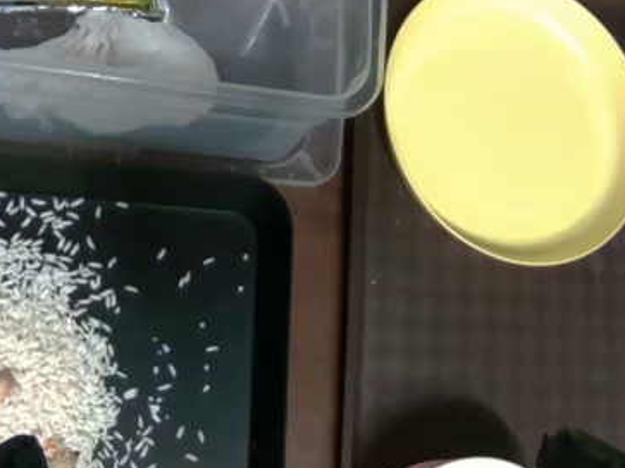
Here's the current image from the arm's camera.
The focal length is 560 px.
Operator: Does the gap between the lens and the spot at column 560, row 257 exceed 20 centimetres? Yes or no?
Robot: Yes
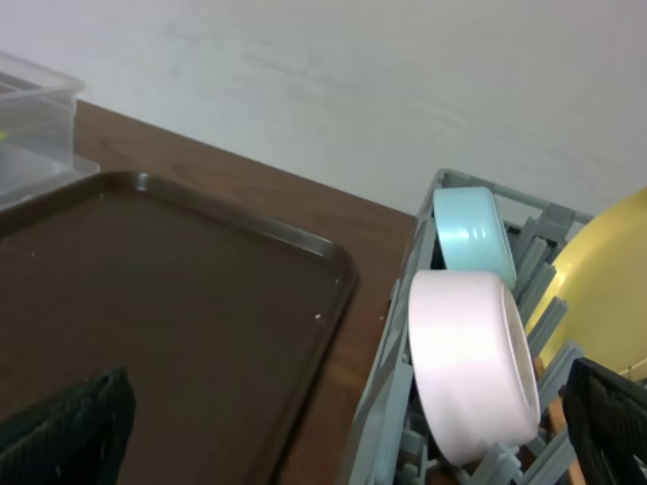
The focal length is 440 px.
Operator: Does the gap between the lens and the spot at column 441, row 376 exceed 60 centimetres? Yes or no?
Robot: No
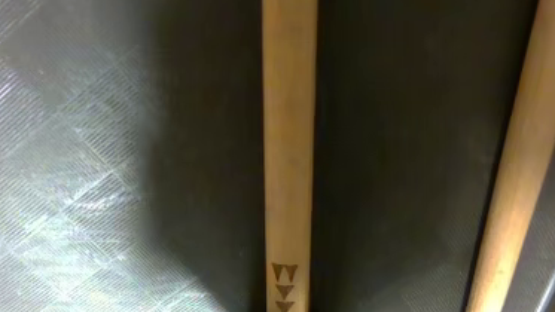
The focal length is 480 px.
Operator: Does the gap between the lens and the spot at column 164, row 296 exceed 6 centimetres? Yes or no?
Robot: Yes
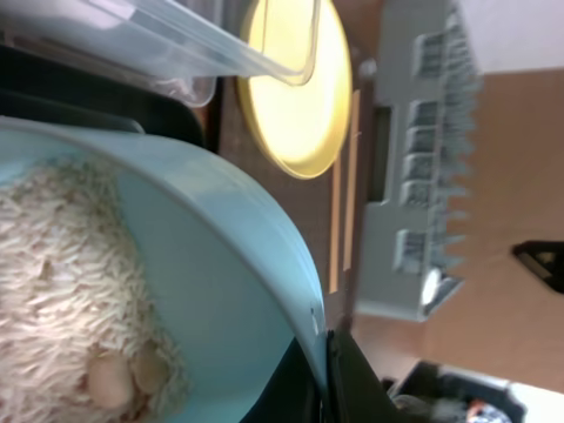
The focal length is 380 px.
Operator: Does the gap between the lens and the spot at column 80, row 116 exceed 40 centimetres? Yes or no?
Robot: No
